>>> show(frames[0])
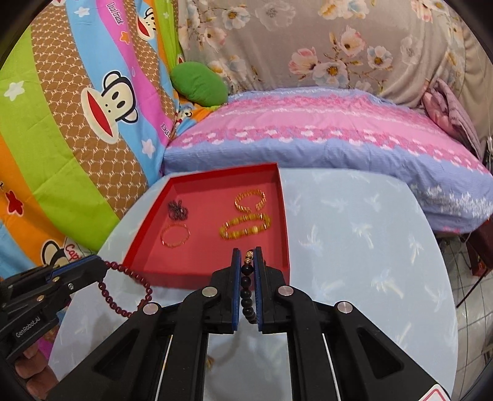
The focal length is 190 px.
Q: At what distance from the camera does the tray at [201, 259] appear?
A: 11.2 in
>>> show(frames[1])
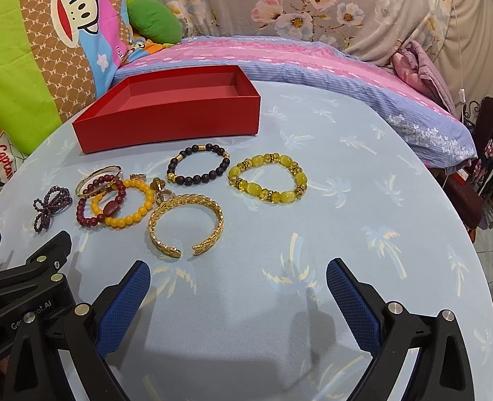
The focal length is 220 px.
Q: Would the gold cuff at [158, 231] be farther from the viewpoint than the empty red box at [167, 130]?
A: no
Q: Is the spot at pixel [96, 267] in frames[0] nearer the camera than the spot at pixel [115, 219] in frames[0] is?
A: yes
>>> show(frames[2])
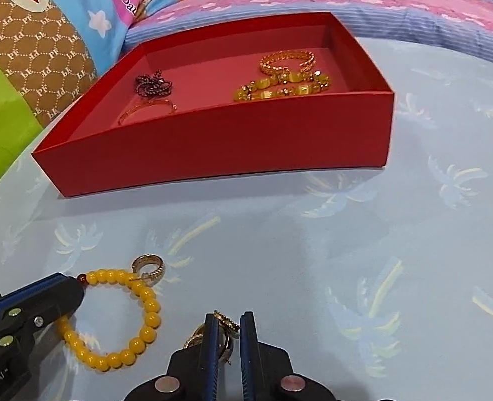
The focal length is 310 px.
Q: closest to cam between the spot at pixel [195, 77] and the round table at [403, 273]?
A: the round table at [403, 273]
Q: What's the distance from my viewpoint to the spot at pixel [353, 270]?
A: 5.4 in
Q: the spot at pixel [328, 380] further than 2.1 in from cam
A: yes
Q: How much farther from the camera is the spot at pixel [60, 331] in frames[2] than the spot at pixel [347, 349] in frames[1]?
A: 1.3 in
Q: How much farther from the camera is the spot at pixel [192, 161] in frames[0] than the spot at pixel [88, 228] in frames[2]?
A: 13.8 in
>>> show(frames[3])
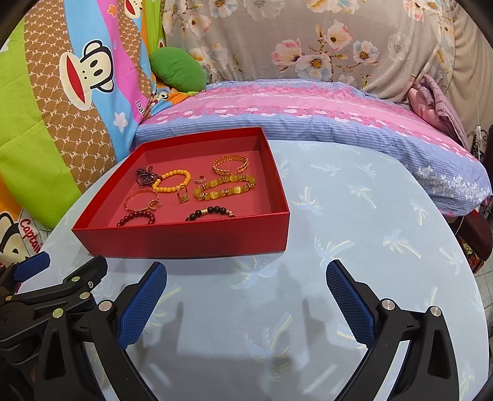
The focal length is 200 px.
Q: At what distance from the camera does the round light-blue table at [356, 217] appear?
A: 8.4 in
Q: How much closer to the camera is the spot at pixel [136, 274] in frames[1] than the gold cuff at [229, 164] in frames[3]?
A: 9.5 in
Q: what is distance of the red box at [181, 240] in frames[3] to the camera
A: 6.6 in
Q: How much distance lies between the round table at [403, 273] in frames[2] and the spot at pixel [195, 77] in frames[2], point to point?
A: 11.7 in
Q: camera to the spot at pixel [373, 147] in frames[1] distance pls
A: 10.7 in
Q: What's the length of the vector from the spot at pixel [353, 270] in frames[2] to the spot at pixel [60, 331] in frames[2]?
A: 6.2 in
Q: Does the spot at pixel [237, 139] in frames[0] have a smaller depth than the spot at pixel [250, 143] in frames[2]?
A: no
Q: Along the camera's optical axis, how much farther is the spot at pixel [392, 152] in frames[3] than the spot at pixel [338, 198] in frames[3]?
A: 5.5 in
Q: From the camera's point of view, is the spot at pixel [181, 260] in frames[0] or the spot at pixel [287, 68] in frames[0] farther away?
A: the spot at pixel [287, 68] in frames[0]
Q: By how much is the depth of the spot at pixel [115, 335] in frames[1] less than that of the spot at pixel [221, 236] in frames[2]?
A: 4.0 in
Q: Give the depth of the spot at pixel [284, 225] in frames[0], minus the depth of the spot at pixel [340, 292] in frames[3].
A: 6.4 in
